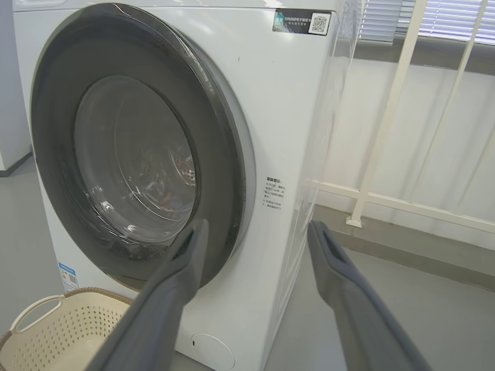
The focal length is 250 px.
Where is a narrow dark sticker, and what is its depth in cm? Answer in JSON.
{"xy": [294, 21], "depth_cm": 28.9}
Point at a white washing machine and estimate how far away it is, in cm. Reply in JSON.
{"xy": [182, 89], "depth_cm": 32.4}
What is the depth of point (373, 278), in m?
0.90
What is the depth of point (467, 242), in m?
1.04
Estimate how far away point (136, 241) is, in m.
0.47
